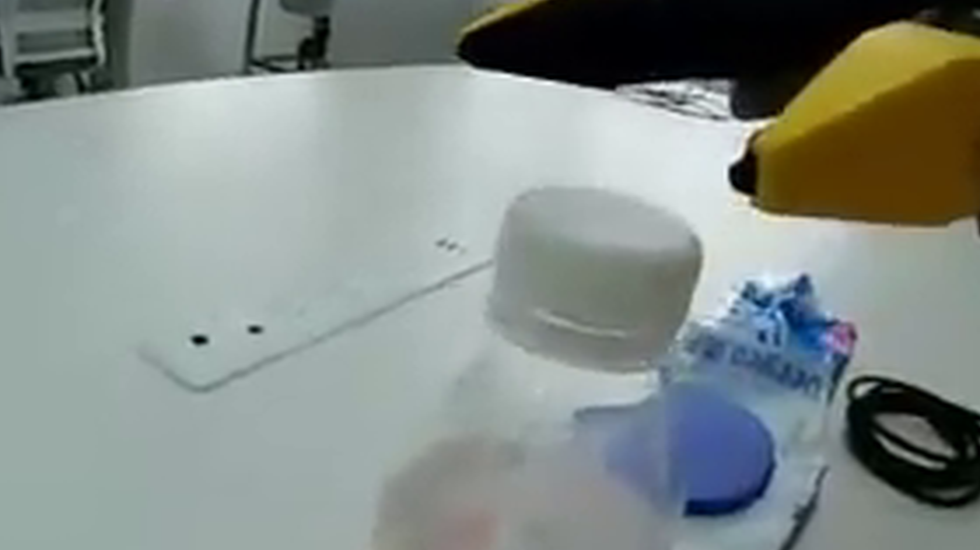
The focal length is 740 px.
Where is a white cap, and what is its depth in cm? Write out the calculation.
Pixel: (593, 282)
Opposite edges: (497, 254), (688, 301)
Apparent span = sqrt((688 - 497)^2 + (301 - 254)^2) = 197 px
Physical span: about 3.0 cm
Distance = focal length * physical span / apparent span = 740 * 3.0 / 197 = 11.3 cm
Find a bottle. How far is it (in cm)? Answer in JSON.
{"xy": [523, 527], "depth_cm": 11.3}
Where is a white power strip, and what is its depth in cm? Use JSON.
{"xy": [204, 352], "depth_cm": 35.8}
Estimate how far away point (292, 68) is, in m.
2.960
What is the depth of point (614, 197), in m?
0.123
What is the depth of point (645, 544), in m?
0.125
